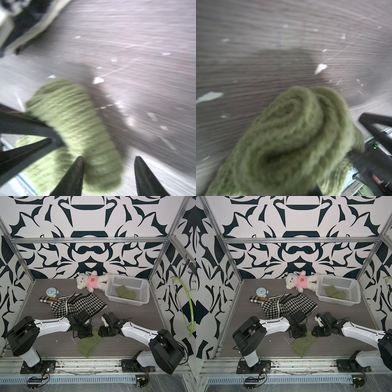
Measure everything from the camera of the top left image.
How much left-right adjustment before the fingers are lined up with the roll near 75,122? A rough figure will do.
Left by 3 centimeters.
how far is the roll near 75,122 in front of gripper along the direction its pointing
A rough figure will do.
~2 centimeters.
